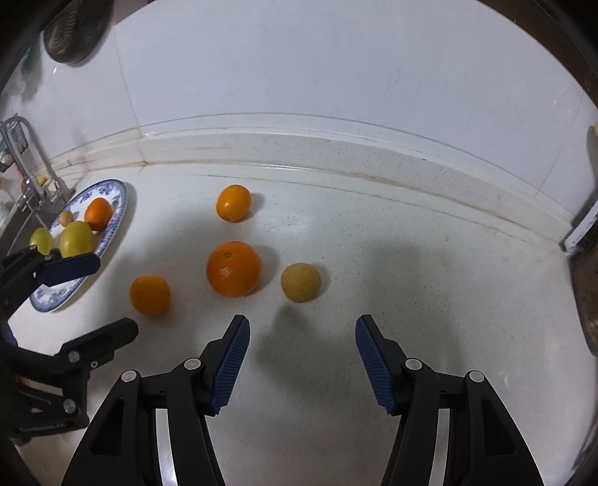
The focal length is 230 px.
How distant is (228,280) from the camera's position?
145mm

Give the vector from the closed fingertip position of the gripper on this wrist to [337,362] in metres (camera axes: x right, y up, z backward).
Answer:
(0.022, -0.033, -0.011)

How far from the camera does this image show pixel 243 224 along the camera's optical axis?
207mm

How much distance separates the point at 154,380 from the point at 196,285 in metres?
0.113

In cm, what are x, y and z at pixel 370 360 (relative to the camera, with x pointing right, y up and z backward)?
(3.0, -4.6, -9.2)

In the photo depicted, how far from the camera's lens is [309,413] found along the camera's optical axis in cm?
12.1

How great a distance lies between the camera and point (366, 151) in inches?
8.66

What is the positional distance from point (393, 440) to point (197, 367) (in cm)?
13.1

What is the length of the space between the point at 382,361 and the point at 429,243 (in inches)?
6.23

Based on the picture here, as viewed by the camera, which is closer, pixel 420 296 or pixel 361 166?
pixel 420 296

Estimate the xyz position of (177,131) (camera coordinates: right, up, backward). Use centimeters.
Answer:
(-16.9, 17.0, -24.6)

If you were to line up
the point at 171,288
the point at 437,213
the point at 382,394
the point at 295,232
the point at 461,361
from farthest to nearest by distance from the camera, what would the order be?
the point at 437,213
the point at 295,232
the point at 171,288
the point at 461,361
the point at 382,394

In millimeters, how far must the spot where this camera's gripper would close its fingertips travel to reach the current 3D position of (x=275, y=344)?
35

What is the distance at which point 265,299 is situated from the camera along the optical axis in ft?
0.546

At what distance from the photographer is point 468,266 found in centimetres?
18.3

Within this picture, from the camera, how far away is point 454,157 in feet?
0.660

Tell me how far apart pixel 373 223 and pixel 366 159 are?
0.251 feet

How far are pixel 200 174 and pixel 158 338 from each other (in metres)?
0.201

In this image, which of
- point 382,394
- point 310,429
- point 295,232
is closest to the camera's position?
point 382,394

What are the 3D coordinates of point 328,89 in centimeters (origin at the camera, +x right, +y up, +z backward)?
(2.6, 16.6, -18.4)

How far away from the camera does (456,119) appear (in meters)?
0.168

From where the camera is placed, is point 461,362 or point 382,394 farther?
point 461,362

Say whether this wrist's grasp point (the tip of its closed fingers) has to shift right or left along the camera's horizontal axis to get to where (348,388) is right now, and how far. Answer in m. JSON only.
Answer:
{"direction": "right", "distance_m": 0.029}

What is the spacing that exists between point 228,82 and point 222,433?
31.5cm

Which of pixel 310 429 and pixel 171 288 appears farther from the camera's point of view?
pixel 171 288

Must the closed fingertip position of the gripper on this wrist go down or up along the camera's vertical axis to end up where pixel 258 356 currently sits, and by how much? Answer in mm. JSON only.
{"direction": "down", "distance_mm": 30}

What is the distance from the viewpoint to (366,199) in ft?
0.750
